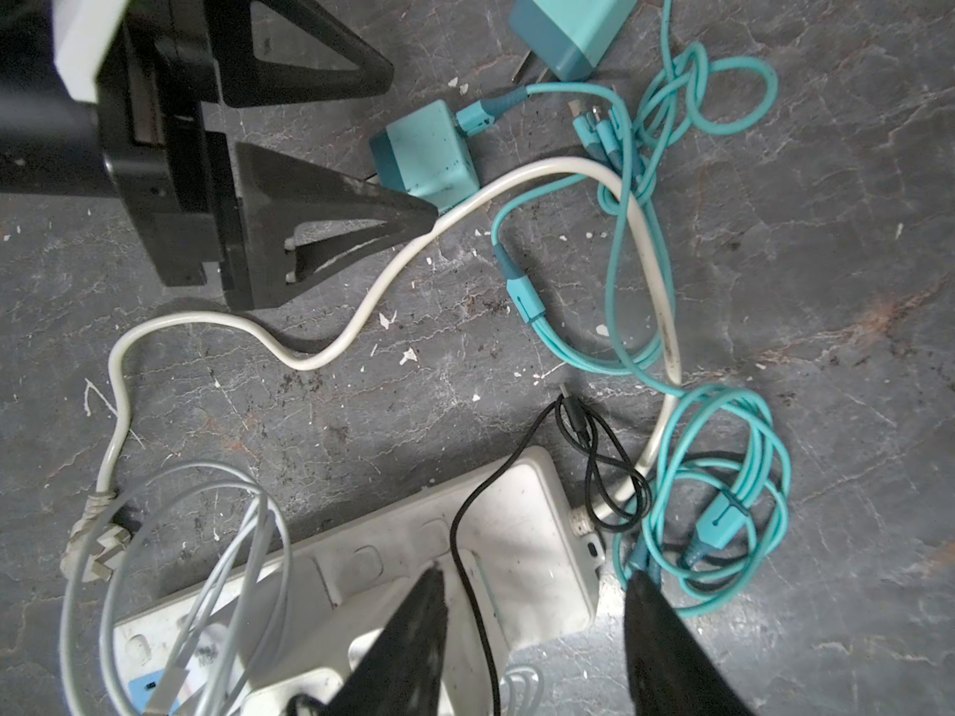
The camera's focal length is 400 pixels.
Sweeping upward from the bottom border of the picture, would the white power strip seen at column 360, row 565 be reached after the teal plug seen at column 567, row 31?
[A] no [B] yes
A

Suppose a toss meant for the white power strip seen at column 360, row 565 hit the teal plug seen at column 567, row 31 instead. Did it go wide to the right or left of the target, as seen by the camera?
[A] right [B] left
A

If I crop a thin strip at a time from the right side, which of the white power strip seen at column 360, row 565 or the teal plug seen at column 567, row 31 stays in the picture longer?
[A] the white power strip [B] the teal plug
A

